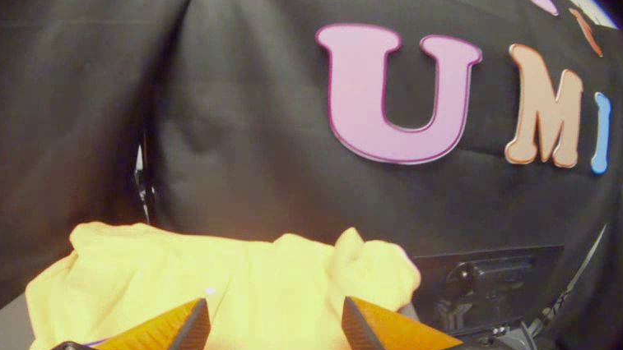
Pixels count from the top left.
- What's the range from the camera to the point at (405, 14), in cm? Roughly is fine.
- About 40 centimeters.
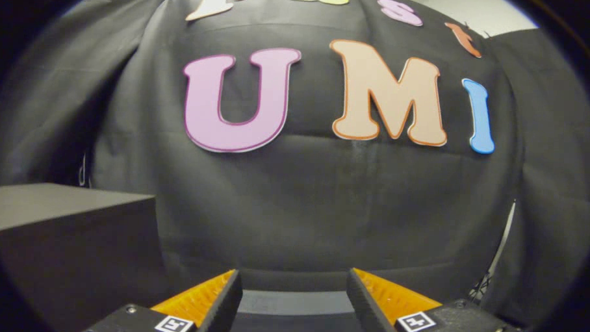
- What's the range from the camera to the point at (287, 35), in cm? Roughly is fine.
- About 45 centimeters.
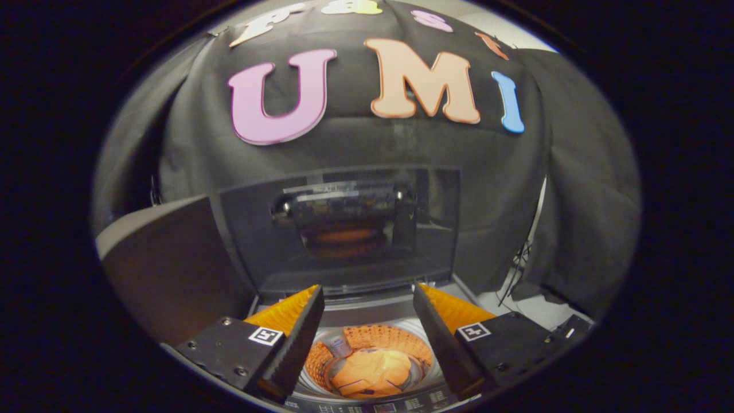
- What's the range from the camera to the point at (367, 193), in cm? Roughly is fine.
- About 44 centimeters.
